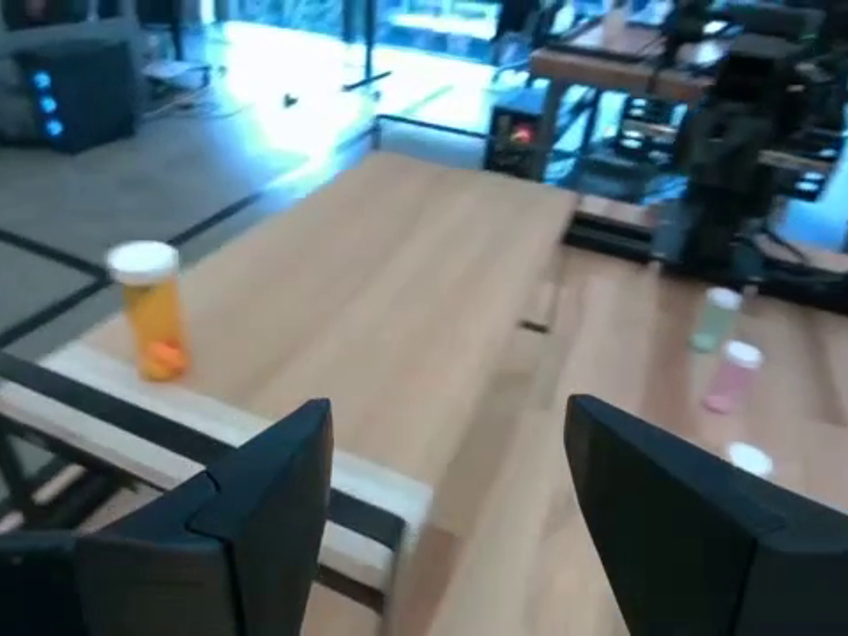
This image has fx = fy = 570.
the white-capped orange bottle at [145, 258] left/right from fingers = 11.6cm to the left
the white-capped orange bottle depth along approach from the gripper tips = 13.7cm
